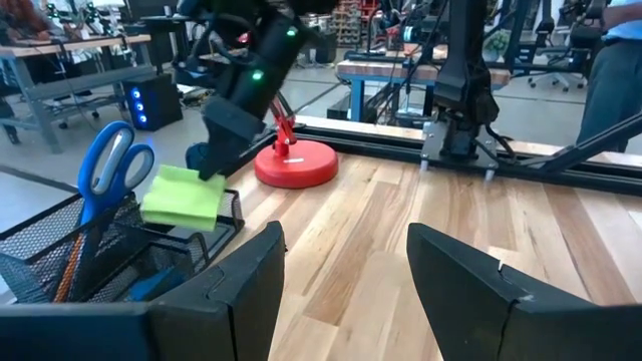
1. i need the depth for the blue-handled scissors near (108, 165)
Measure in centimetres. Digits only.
28.7
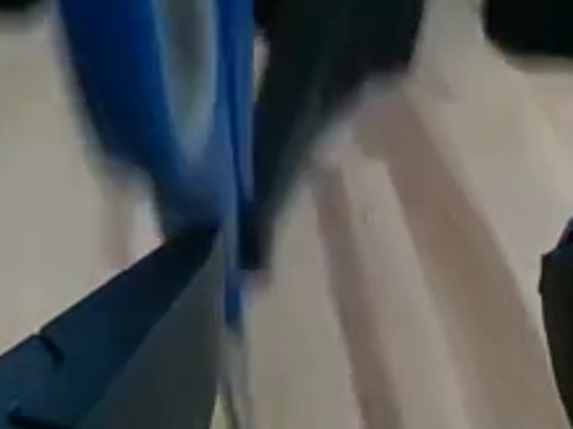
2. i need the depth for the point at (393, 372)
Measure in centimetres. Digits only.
35.8
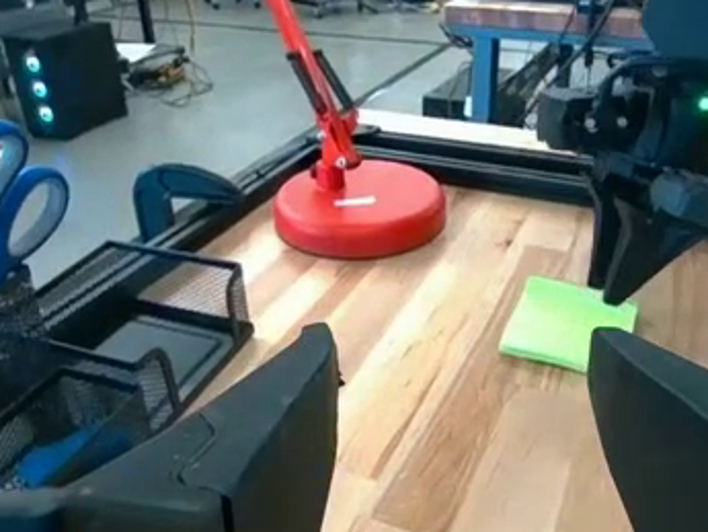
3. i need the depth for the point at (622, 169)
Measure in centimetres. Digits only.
35.6
